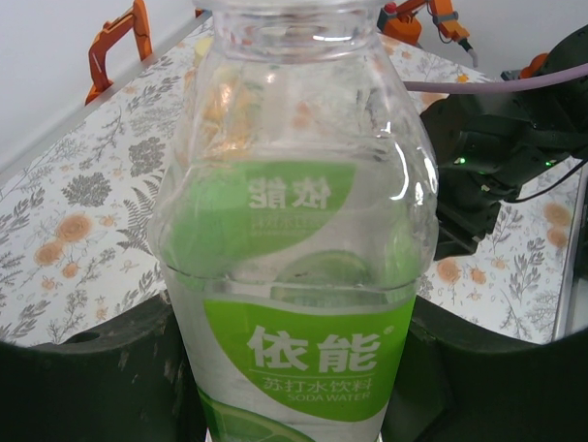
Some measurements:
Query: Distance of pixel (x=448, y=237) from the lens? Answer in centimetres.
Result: The range from the camera to pixel (x=448, y=237) is 42.3 cm.
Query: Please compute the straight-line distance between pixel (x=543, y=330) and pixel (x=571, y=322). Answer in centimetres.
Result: From pixel (x=543, y=330) to pixel (x=571, y=322) it is 4.0 cm.
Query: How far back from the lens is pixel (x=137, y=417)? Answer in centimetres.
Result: Pixel (x=137, y=417) has a depth from the camera of 6.8 cm.
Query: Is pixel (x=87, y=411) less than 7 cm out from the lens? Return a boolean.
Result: true
